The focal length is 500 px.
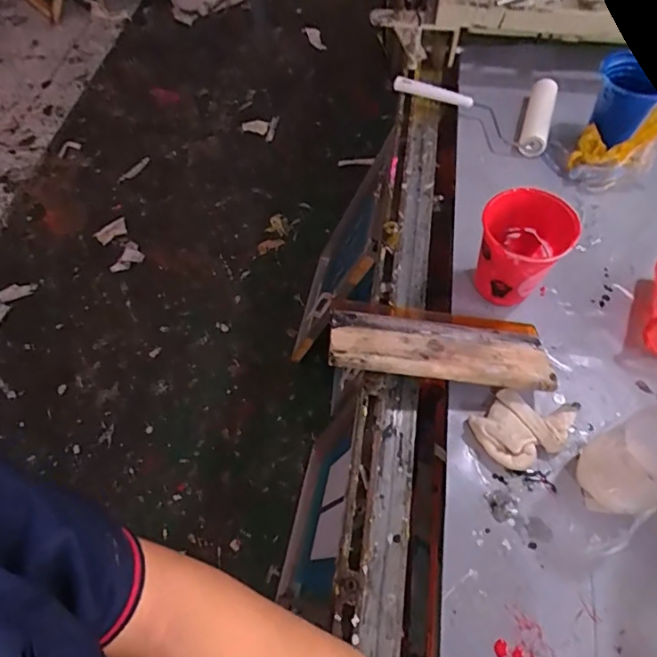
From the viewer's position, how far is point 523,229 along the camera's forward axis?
683mm

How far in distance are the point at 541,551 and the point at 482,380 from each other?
0.203 m

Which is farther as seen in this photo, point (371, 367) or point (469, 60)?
point (469, 60)

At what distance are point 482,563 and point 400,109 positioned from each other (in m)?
0.716

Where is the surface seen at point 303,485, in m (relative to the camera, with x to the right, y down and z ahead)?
(-0.067, 0.417, 1.326)

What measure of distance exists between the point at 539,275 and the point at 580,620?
39.5 centimetres

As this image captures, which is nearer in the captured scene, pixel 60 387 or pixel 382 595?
pixel 382 595

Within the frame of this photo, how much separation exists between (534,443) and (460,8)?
692 mm

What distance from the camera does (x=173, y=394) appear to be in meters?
1.489

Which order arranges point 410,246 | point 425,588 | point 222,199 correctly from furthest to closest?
point 222,199, point 410,246, point 425,588

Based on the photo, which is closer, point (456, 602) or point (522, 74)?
point (456, 602)

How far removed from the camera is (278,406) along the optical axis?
1.461 metres

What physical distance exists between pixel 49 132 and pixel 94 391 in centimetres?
118.5

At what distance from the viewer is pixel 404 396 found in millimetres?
668

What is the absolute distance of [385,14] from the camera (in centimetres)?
82.5

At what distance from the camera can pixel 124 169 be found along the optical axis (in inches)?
75.03

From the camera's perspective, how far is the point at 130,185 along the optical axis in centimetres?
197.0

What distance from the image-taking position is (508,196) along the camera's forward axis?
0.622m

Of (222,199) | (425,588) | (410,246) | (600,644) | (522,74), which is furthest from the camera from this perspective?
(222,199)

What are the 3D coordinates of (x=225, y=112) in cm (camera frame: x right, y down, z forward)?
(-39.8, -83.6, 193.5)

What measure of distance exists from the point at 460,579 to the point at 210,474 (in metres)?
0.939

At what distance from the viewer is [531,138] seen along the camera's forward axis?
2.670 feet

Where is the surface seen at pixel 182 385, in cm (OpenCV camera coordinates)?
(-43.8, 16.9, 149.4)
